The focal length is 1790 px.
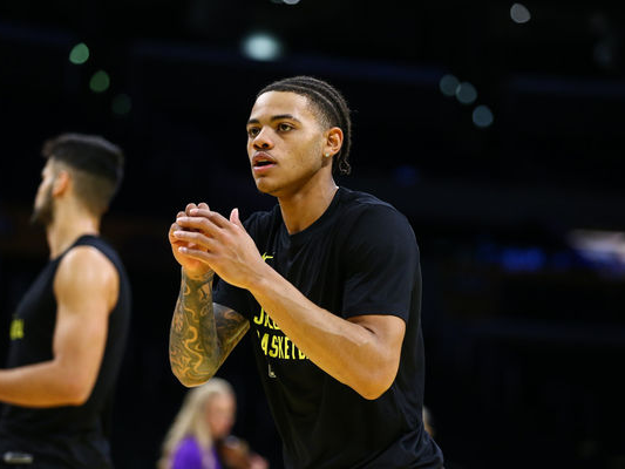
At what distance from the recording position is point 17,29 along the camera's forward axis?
36576 millimetres

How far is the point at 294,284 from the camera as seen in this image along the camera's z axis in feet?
15.9

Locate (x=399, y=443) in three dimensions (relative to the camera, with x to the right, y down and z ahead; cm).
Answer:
(22, 54, 461)

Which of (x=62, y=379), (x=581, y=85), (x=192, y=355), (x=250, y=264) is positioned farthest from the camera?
(x=581, y=85)

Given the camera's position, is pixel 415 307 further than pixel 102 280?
No

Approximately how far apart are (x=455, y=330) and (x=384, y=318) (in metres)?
27.8

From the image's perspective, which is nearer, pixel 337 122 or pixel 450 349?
pixel 337 122

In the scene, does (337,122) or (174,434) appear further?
(174,434)

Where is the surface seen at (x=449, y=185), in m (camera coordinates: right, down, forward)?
(2.97, -1.05, 38.67)

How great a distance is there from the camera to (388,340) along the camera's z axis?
13.9 ft

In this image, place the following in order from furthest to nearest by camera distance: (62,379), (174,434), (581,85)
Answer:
(581,85) → (174,434) → (62,379)

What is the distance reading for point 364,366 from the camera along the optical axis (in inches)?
162

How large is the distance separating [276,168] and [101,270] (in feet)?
6.85

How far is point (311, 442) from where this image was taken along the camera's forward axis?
4660mm

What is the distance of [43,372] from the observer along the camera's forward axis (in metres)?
6.20

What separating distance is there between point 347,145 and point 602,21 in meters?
28.2

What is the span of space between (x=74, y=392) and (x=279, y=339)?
1.65m

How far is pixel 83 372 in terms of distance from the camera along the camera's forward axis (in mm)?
6263

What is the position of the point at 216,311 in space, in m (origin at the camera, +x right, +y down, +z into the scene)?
(-0.28, 0.23, 5.30)

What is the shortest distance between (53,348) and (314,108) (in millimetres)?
2009

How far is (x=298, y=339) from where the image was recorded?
13.6ft

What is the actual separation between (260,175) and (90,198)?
257cm

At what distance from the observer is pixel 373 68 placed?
1561 inches
